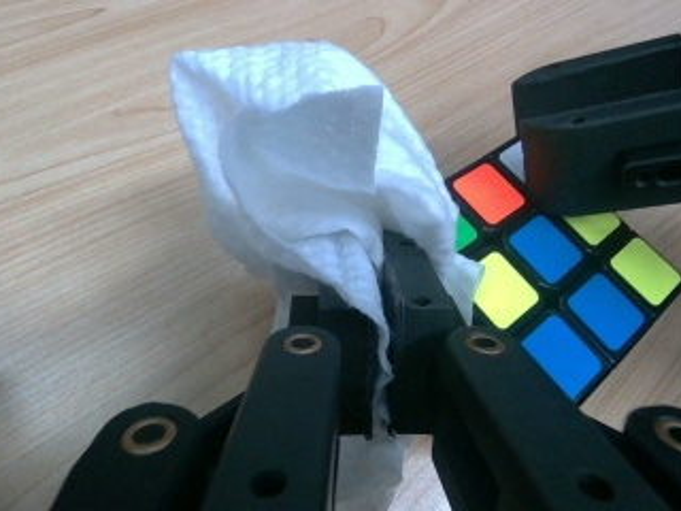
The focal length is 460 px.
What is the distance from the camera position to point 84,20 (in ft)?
0.63

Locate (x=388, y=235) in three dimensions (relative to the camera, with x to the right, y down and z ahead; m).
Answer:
(0.009, -0.004, 0.088)

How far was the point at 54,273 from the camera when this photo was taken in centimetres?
13.8

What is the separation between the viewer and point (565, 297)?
104 mm

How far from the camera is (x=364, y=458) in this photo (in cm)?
8.7

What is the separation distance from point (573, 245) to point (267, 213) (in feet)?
0.24

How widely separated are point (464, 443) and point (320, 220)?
0.04m

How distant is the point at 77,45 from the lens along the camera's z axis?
7.23 inches

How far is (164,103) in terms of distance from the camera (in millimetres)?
179

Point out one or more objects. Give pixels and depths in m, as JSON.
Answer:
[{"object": "crumpled white paper tissue", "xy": [299, 160], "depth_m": 0.079}]

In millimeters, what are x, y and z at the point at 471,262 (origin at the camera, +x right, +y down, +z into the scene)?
(26, 1, 92)

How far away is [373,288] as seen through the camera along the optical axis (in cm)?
8.0

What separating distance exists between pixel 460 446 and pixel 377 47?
0.20 metres

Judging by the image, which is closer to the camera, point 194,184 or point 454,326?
point 454,326

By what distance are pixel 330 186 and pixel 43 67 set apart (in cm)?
16.0

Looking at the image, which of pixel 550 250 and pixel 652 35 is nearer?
pixel 550 250

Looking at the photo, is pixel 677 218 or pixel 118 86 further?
pixel 677 218

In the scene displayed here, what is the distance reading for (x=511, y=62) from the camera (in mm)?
241
